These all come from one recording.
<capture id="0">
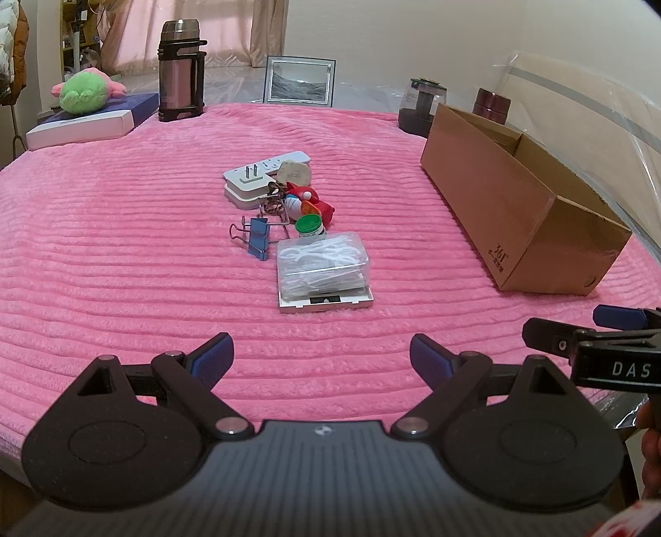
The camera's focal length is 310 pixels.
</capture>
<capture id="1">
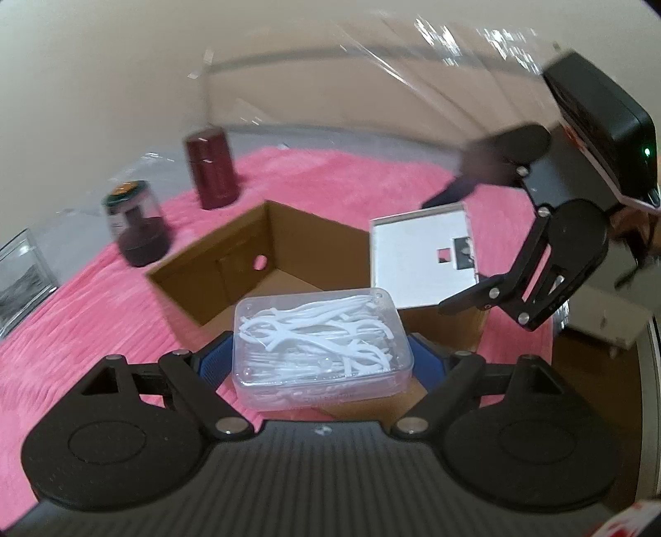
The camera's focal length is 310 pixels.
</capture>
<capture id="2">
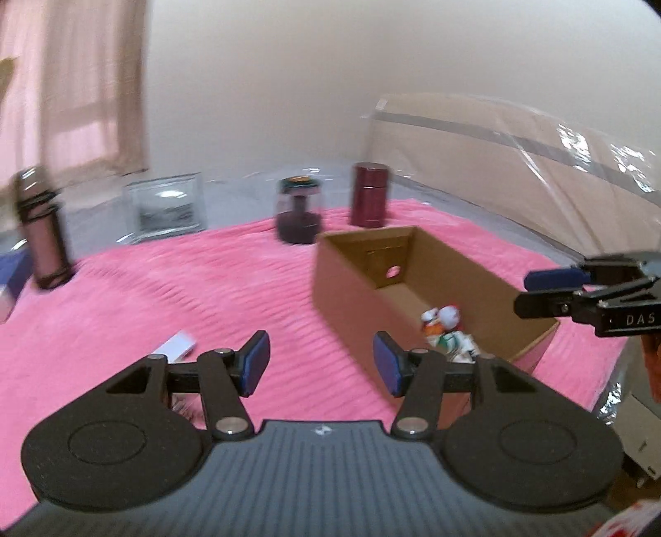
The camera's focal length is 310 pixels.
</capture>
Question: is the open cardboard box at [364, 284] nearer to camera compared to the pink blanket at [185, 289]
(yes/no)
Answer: yes

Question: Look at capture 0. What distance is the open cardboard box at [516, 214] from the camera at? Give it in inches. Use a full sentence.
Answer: The distance between the lens and the open cardboard box at [516, 214] is 11.4 inches.

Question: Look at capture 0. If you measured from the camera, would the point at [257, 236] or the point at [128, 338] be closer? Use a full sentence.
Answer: Of the point at [257, 236] and the point at [128, 338], the one in front from the camera's view is the point at [128, 338].

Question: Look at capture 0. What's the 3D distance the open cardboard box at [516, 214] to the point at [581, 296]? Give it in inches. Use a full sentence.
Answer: A string stretched from the open cardboard box at [516, 214] to the point at [581, 296] would measure 8.3 inches.

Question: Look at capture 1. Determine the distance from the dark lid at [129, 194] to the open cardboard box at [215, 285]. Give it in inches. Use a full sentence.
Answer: The real-world distance between the dark lid at [129, 194] and the open cardboard box at [215, 285] is approximately 11.7 inches.

